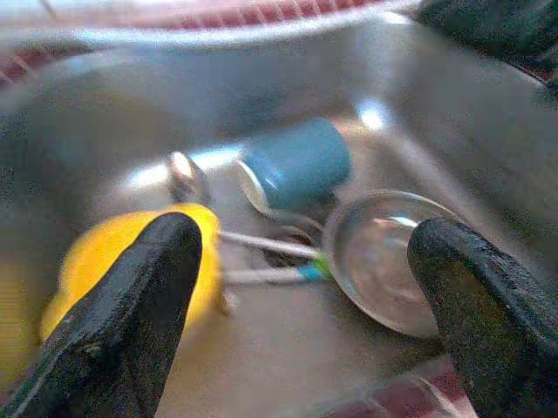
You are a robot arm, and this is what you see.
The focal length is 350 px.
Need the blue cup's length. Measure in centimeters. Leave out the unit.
10.9

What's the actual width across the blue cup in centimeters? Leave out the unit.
7.7

